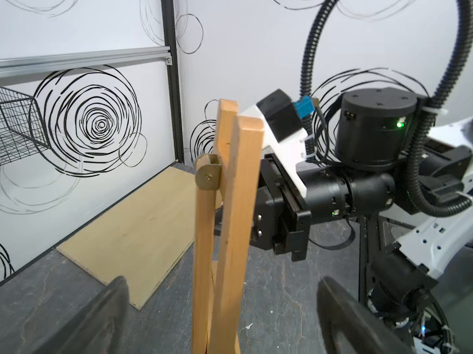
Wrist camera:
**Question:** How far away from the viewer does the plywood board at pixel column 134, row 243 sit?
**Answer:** Approximately 59.0 cm.

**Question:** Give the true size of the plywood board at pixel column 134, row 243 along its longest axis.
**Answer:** Best guess, 43.6 cm.

